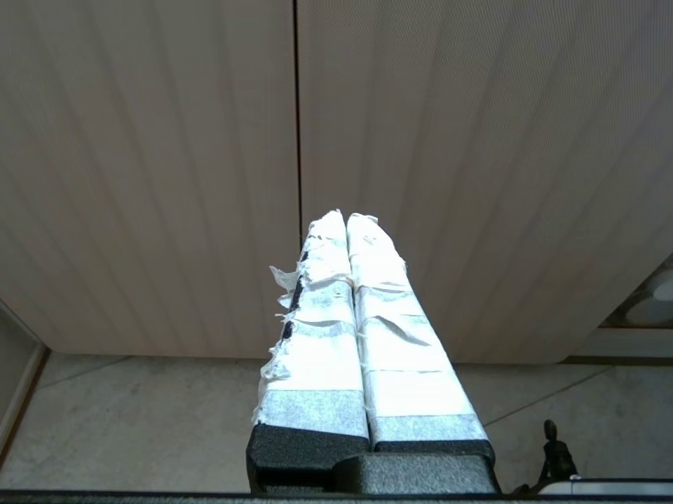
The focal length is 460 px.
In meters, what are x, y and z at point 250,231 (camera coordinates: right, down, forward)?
(-0.091, -0.022, 0.479)

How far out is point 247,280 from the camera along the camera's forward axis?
1.812 ft

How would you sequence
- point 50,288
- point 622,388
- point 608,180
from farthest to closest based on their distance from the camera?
point 622,388 > point 50,288 > point 608,180

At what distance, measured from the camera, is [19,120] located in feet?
1.193

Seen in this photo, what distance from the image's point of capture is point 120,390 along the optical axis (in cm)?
73.6

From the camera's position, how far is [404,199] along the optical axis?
0.446 m

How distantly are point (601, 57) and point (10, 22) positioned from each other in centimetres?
41.6

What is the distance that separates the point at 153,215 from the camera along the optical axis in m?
0.456

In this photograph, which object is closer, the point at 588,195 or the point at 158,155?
the point at 158,155

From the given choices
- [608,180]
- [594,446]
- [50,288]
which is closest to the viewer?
[608,180]

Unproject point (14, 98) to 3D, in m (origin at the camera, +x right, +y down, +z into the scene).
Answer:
(-0.257, -0.123, 0.347)

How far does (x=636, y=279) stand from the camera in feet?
1.863

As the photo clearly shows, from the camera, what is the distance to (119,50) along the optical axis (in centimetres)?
31.8

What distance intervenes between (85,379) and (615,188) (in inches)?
31.63

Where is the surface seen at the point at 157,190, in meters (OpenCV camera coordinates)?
(-0.172, -0.059, 0.428)

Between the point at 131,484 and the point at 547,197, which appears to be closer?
the point at 547,197

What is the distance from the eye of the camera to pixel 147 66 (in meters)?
0.329

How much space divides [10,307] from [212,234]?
1.186 feet

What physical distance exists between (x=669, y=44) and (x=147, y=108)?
1.256ft

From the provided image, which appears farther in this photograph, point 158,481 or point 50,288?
point 158,481

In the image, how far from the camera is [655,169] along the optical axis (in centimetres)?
42.5

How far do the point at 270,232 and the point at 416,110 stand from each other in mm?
197

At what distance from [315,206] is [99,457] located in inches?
21.35
